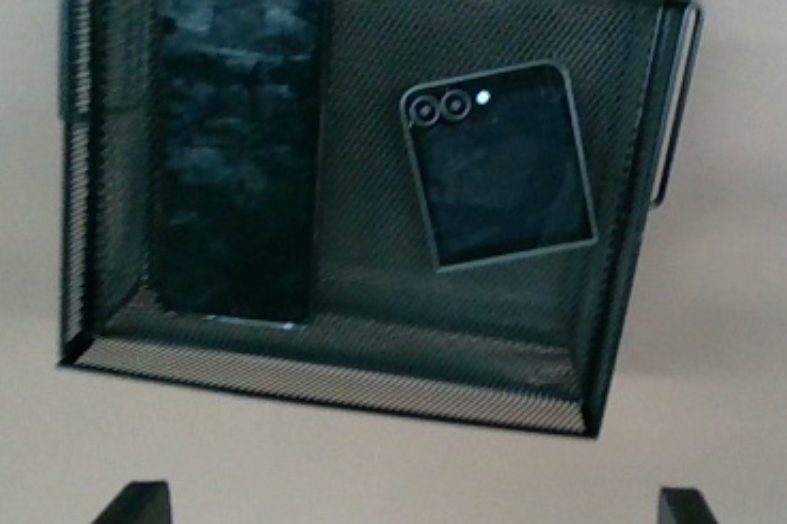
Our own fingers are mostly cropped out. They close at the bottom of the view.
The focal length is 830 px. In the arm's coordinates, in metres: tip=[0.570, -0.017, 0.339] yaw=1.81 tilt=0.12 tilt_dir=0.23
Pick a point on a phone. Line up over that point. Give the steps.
Phone: at (242, 33)
Where the gripper would land: (447, 238)
Error right in the picture ≈ -0.087 m
Error up in the picture ≈ 0.088 m
Picture right, in the arm's axes = (cos(yaw), sin(yaw)) = (cos(1.81), sin(1.81)) = (-0.237, 0.972)
Picture up, in the arm's axes = (-sin(yaw), cos(yaw)) = (-0.972, -0.237)
Move = error right * picture right + error up * picture up = -0.087 * (-0.237, 0.972) + 0.088 * (-0.972, -0.237) = (-0.065, -0.105) m
Target = tip + move = (0.570, -0.017) + (-0.065, -0.105) = (0.505, -0.122) m
Distance to move = sqrt((-0.065)^2 + (-0.105)^2) = 0.123 m
Lined up to begin with (within 0.02 m)? 0.123 >= 0.02, so no
